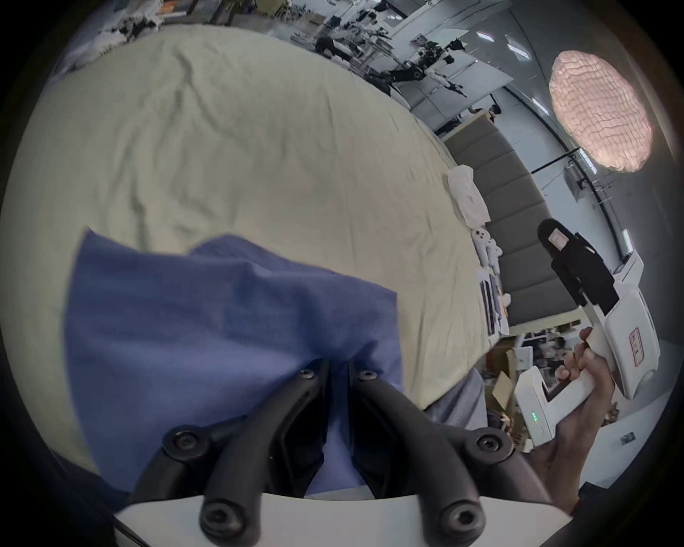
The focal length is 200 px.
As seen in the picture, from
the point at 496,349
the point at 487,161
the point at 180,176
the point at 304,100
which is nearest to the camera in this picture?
the point at 180,176

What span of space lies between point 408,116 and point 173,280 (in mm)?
1049

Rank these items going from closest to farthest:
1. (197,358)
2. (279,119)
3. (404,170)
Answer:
(197,358), (279,119), (404,170)

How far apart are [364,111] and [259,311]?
55.0 centimetres

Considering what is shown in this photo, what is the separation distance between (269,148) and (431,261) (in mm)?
302

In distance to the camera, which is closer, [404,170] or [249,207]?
[249,207]

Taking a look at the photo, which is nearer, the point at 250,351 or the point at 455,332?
the point at 250,351

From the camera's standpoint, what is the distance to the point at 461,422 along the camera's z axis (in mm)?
269

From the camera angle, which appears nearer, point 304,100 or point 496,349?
point 304,100

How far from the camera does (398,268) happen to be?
0.860 feet

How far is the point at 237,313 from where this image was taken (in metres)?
0.109

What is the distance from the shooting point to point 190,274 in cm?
9.8

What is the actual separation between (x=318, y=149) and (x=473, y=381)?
1.678 ft

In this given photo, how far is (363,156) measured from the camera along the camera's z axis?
0.311 m

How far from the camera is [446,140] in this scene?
95.9 cm

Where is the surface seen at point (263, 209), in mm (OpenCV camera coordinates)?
(-72, -59, 170)

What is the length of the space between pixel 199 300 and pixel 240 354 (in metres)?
0.040

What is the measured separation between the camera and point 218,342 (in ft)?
0.325

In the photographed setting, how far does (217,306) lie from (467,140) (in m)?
1.338

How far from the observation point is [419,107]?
2.388 meters

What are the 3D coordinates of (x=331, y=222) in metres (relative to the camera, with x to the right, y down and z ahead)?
(-0.012, -0.056, 0.215)

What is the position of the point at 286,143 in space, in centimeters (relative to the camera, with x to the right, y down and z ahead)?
(-6.9, -16.3, 21.3)

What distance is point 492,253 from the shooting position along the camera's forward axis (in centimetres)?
65.0
